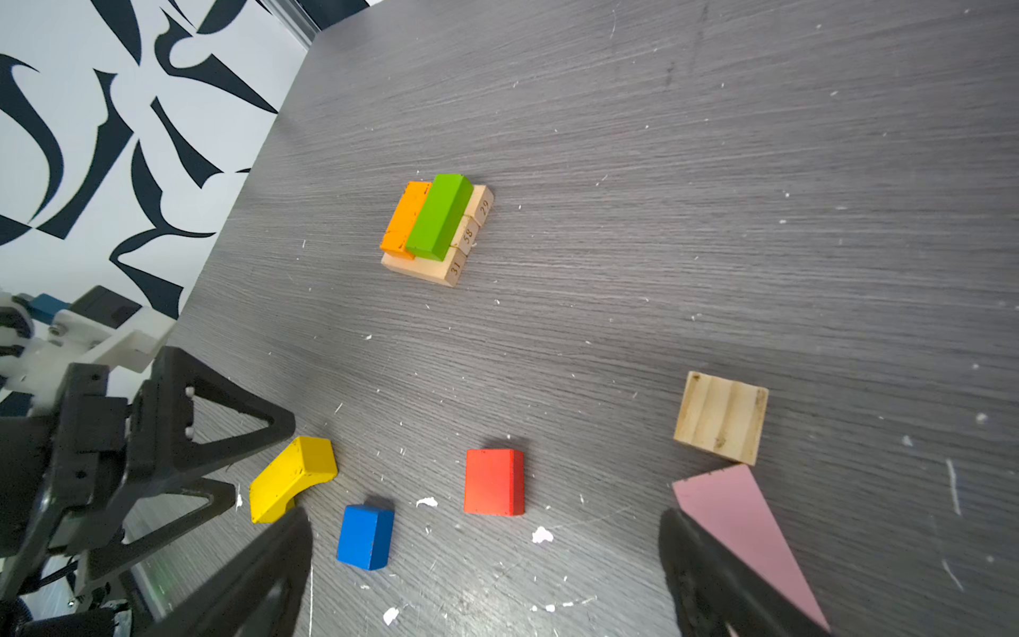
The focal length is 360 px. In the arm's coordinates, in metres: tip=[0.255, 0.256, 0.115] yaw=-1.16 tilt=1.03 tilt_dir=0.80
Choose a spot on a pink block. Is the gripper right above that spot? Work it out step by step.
Pink block: pixel (719, 498)
Where the gripper would land: (595, 512)
Error right in the picture ≈ 0.053 m
Error up in the picture ≈ 0.005 m
Picture right, in the arm's axes = (cos(yaw), sin(yaw)) = (cos(-1.16), sin(-1.16)) = (0.399, -0.917)
Picture up, in the arm's axes = (-sin(yaw), cos(yaw)) = (0.917, 0.399)
Move = error right · picture right + error up · picture up = 0.053 · (0.399, -0.917) + 0.005 · (0.917, 0.399) = (0.026, -0.047) m
Target = tip + move = (0.255, 0.256) + (0.026, -0.047) = (0.281, 0.209) m
Length of the move = √(0.026² + (-0.047)²) = 0.054 m
Lined up (within 0.02 m)? 0.054 ≥ 0.02, so no
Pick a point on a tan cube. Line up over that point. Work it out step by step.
Tan cube: pixel (719, 423)
Where the gripper would land: (595, 512)
Error right in the picture ≈ 0.060 m
Error up in the picture ≈ 0.032 m
Picture right, in the arm's axes = (cos(yaw), sin(yaw)) = (cos(-1.16), sin(-1.16)) = (0.399, -0.917)
Picture up, in the arm's axes = (-sin(yaw), cos(yaw)) = (0.917, 0.399)
Move = error right · picture right + error up · picture up = 0.060 · (0.399, -0.917) + 0.032 · (0.917, 0.399) = (0.053, -0.042) m
Target = tip + move = (0.255, 0.256) + (0.053, -0.042) = (0.308, 0.214) m
Length of the move = √(0.053² + (-0.042)²) = 0.068 m
Lined up before the move (within 0.02 m)? 0.068 ≥ 0.02, so no
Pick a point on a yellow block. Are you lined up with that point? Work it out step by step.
Yellow block: pixel (302, 467)
Where the gripper would land: (595, 512)
Error right in the picture ≈ -0.194 m
Error up in the picture ≈ 0.026 m
Picture right, in the arm's axes = (cos(yaw), sin(yaw)) = (cos(-1.16), sin(-1.16)) = (0.399, -0.917)
Picture up, in the arm's axes = (-sin(yaw), cos(yaw)) = (0.917, 0.399)
Move = error right · picture right + error up · picture up = -0.194 · (0.399, -0.917) + 0.026 · (0.917, 0.399) = (-0.054, 0.188) m
Target = tip + move = (0.255, 0.256) + (-0.054, 0.188) = (0.201, 0.444) m
Length of the move = √((-0.054)² + 0.188²) = 0.196 m
Lined up (within 0.02 m)? 0.196 ≥ 0.02, so no
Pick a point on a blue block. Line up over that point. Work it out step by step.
Blue block: pixel (366, 532)
Where the gripper would land: (595, 512)
Error right in the picture ≈ -0.140 m
Error up in the picture ≈ -0.010 m
Picture right, in the arm's axes = (cos(yaw), sin(yaw)) = (cos(-1.16), sin(-1.16)) = (0.399, -0.917)
Picture up, in the arm's axes = (-sin(yaw), cos(yaw)) = (0.917, 0.399)
Move = error right · picture right + error up · picture up = -0.140 · (0.399, -0.917) + (-0.010) · (0.917, 0.399) = (-0.065, 0.124) m
Target = tip + move = (0.255, 0.256) + (-0.065, 0.124) = (0.190, 0.380) m
Length of the move = √((-0.065)² + 0.124²) = 0.140 m
Lined up before the move (within 0.02 m)? 0.140 ≥ 0.02, so no
